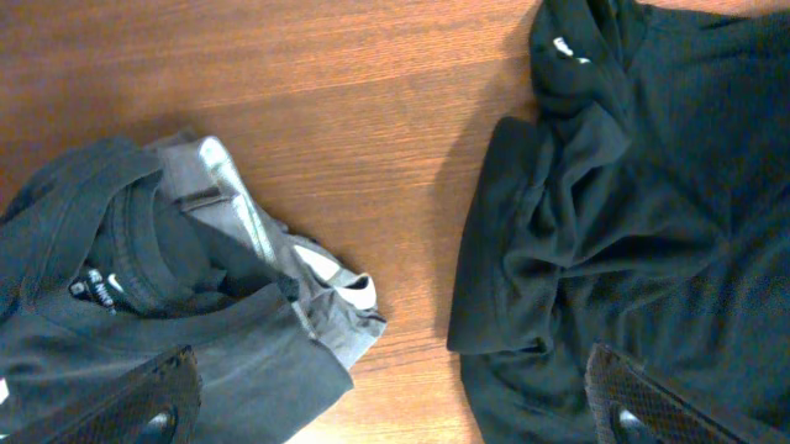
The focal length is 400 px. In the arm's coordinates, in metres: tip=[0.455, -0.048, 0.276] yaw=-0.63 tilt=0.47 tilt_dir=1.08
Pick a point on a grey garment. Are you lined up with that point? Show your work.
Grey garment: pixel (336, 310)
Spot straight below the gripper: (415, 262)
Offset right in the picture ≈ -0.066 m
Offset up in the picture ≈ -0.038 m
Picture right, in the arm's axes = (cos(yaw), sin(yaw)) = (cos(-0.63), sin(-0.63)) = (0.808, -0.589)
Picture up, in the arm's axes = (-sin(yaw), cos(yaw)) = (0.589, 0.808)
Move = offset right × picture right + offset up × picture up = -0.066 × (0.808, -0.589) + (-0.038) × (0.589, 0.808) = (-0.076, 0.008) m
New position = tip + move = (0.455, -0.048) + (-0.076, 0.008) = (0.379, -0.040) m
Distance to move = √((-0.076)² + 0.008²) = 0.076 m
Lined up (within 0.02 m)? 0.076 ≥ 0.02, so no
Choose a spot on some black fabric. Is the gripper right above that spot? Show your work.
Black fabric: pixel (626, 242)
Spot straight below the gripper: (415, 262)
Offset right in the picture ≈ 0.190 m
Offset up in the picture ≈ 0.022 m
Picture right, in the arm's axes = (cos(yaw), sin(yaw)) = (cos(-0.63), sin(-0.63)) = (0.808, -0.589)
Picture up, in the arm's axes = (-sin(yaw), cos(yaw)) = (0.589, 0.808)
Move = offset right × picture right + offset up × picture up = 0.190 × (0.808, -0.589) + 0.022 × (0.589, 0.808) = (0.166, -0.094) m
New position = tip + move = (0.455, -0.048) + (0.166, -0.094) = (0.621, -0.142) m
Distance to move = √(0.166² + (-0.094)²) = 0.191 m
Lined up (within 0.02 m)? 0.191 ≥ 0.02, so no
